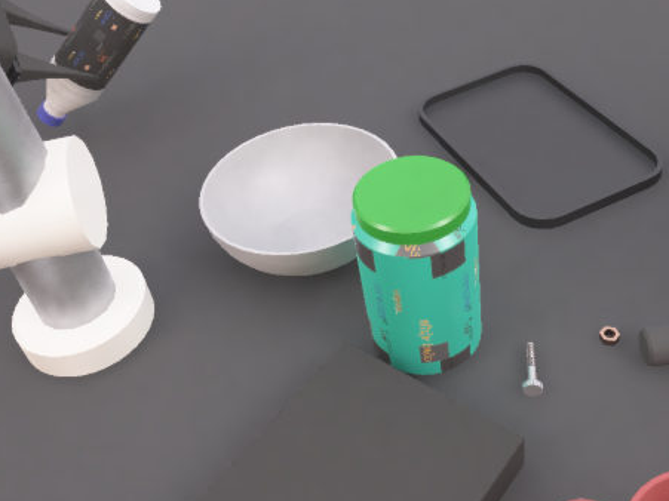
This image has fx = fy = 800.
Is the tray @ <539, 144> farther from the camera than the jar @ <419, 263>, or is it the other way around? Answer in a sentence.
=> Between the tray @ <539, 144> and the jar @ <419, 263>, the object deeper in the scene is the tray.
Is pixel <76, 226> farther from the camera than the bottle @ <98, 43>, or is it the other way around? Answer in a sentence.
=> Between pixel <76, 226> and the bottle @ <98, 43>, the object deeper in the scene is the bottle @ <98, 43>.
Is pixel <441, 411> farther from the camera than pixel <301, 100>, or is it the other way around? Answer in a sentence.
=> Between pixel <441, 411> and pixel <301, 100>, the object deeper in the scene is pixel <301, 100>.
